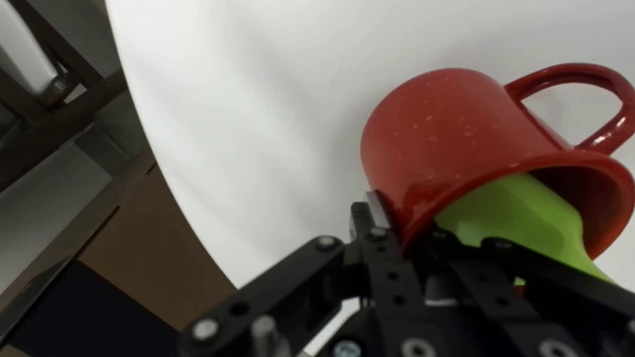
From the camera's viewpoint, the farther of the red mug at (x=442, y=126) and the spot at pixel (x=206, y=156) is the spot at pixel (x=206, y=156).
Along the camera's viewing axis, the spot at pixel (x=245, y=294) is 0.096 metres out.
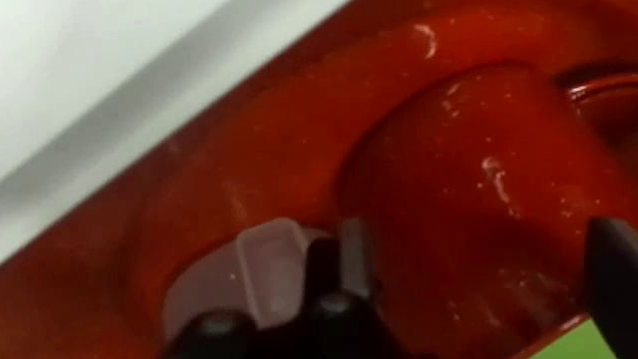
From the camera's viewpoint, the farther of the spot at pixel (x=92, y=18) and the red mug at (x=490, y=173) is the red mug at (x=490, y=173).
Along the camera's viewing axis, the spot at pixel (x=68, y=309) is 0.207 metres out.
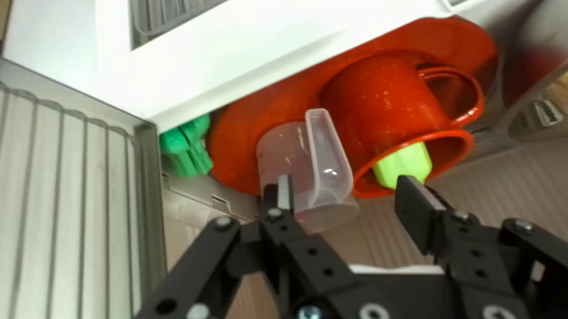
From the camera's viewpoint, the farther of the red plate at (x=239, y=150) and the spot at pixel (x=357, y=297) is the red plate at (x=239, y=150).
Along the camera's viewing axis, the red mug at (x=381, y=98) is 0.229 metres out.
